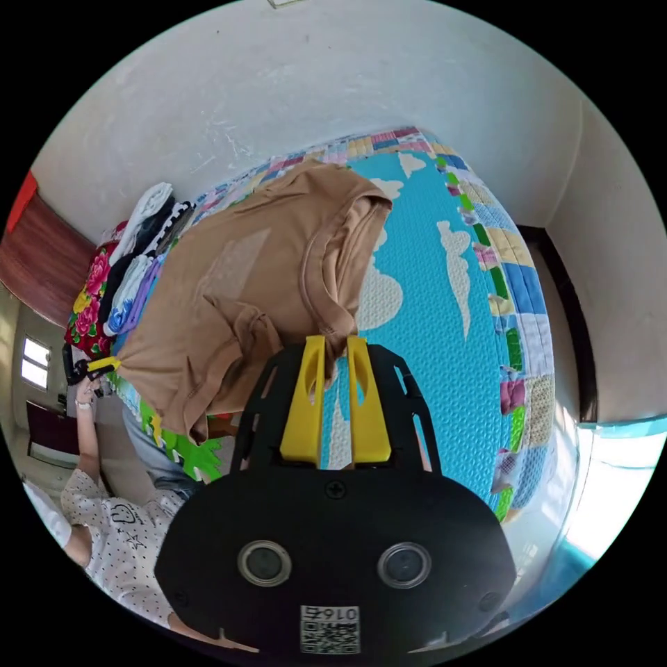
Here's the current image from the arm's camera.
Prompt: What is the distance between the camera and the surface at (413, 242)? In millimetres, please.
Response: The depth is 244 millimetres.

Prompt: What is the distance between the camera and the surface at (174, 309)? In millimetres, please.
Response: The depth is 411 millimetres.

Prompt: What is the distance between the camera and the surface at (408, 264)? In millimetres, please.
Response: The depth is 236 millimetres.

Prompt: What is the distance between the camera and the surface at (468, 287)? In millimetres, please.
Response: The depth is 200 millimetres.

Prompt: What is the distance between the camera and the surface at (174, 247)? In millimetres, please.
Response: The depth is 572 millimetres.

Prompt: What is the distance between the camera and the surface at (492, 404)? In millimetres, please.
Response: The depth is 156 millimetres.

